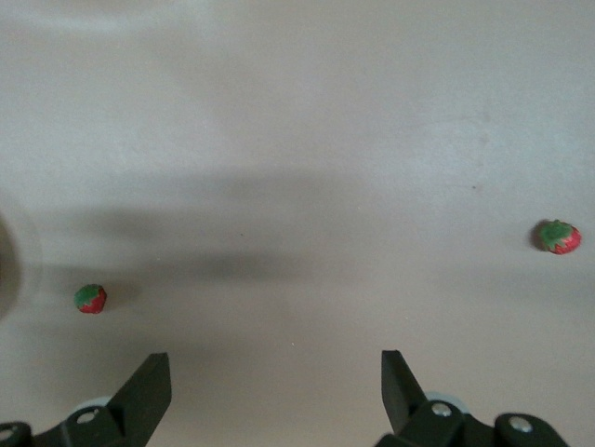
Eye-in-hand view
the small red strawberry @ <561, 237> sideways correction = 25.5 centimeters to the right
the small red strawberry @ <561, 237> distance along gripper axis = 16.9 centimeters
the small red strawberry @ <561, 237> vertical misalignment, end effector frame = 2.8 centimeters up
